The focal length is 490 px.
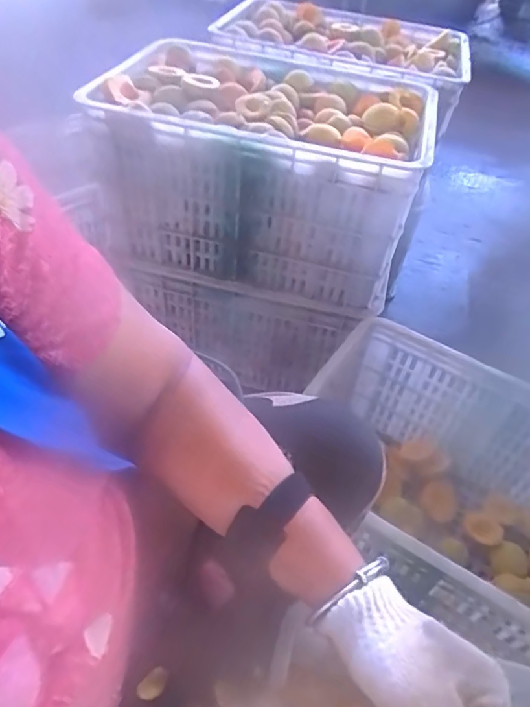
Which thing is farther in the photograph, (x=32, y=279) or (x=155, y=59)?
(x=155, y=59)

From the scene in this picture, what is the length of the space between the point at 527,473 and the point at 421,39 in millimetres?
922

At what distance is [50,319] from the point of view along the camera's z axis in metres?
0.252

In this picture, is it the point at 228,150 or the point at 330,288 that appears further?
the point at 330,288

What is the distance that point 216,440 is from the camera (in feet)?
1.134

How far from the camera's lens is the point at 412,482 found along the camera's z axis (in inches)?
34.02

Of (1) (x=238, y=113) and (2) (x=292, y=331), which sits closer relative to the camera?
(1) (x=238, y=113)

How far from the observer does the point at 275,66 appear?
0.863m

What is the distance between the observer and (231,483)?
336mm

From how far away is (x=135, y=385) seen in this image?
35.1cm

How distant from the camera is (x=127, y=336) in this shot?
0.346 m

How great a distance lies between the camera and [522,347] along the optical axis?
133.8 cm

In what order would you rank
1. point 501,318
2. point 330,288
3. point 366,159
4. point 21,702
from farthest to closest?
1. point 501,318
2. point 330,288
3. point 366,159
4. point 21,702

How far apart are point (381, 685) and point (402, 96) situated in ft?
2.784

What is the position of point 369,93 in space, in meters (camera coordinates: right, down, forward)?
(0.181, -0.451, 0.844)

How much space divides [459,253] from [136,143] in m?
1.035

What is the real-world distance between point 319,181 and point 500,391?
0.434 metres

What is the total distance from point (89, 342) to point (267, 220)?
524 millimetres

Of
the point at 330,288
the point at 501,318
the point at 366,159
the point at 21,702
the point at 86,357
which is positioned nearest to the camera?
the point at 21,702

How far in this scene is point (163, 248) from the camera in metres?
0.836

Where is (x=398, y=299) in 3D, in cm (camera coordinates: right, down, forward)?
(34.7, -14.0, 126.3)

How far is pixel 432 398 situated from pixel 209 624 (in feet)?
1.684

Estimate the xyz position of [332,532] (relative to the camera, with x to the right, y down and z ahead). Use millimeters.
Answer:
(46, 123, 334)
